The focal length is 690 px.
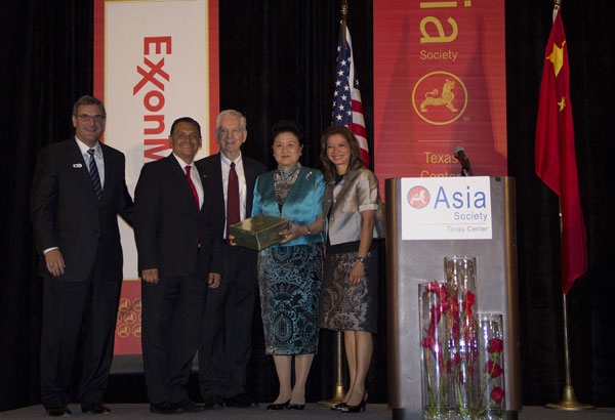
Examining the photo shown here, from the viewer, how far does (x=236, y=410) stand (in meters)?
4.09

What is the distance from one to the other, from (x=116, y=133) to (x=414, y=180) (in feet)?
8.80

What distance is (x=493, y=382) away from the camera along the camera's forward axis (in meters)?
3.01

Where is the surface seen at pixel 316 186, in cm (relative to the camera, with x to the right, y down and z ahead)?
(5, -14, 424)

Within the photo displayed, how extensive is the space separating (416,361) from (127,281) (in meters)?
2.56

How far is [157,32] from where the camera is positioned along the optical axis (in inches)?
205

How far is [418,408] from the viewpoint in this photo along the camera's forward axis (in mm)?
3201

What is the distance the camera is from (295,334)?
4.12m

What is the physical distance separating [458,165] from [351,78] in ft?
3.22

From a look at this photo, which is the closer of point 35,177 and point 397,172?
point 35,177

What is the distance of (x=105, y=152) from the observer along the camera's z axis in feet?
14.0

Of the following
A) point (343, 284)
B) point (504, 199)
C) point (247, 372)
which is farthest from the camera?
point (247, 372)

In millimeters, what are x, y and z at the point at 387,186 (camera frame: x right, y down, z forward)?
(395, -113, 3385)

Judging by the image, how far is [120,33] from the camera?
5215 mm

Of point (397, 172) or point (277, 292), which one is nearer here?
point (277, 292)

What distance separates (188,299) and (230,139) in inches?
41.3

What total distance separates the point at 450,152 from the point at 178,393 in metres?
2.47

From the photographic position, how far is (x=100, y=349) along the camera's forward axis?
4.07 metres

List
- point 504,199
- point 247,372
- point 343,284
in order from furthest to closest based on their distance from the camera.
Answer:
point 247,372 > point 343,284 > point 504,199

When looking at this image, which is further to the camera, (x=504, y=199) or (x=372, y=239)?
(x=372, y=239)

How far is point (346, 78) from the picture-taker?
15.7 ft

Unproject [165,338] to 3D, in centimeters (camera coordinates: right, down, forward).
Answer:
(-84, 76, 407)

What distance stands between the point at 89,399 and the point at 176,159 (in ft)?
4.95
